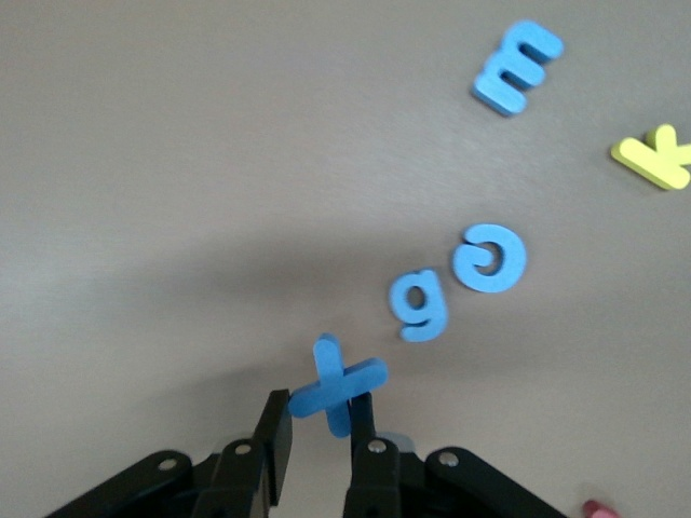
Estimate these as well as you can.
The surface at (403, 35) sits 186 millimetres from the camera.
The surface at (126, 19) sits 194 millimetres from the camera.
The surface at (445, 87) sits 188 millimetres from the camera.
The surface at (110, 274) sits 208 millimetres from the camera.
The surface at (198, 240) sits 203 millimetres from the camera.
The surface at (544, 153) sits 188 millimetres from the camera.
